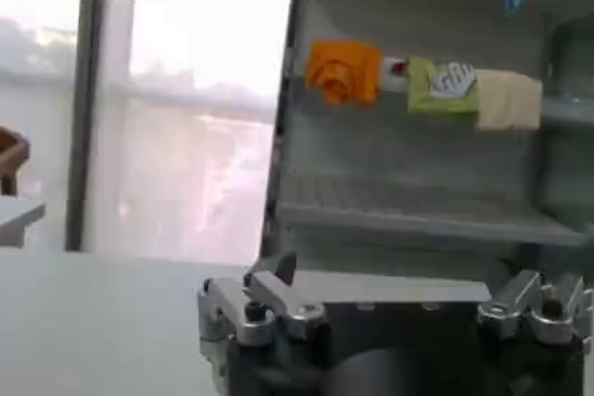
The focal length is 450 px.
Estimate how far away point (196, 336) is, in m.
0.422
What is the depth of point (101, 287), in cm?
48.5
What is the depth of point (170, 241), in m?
1.680
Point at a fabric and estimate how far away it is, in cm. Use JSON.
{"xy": [511, 93], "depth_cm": 120.4}
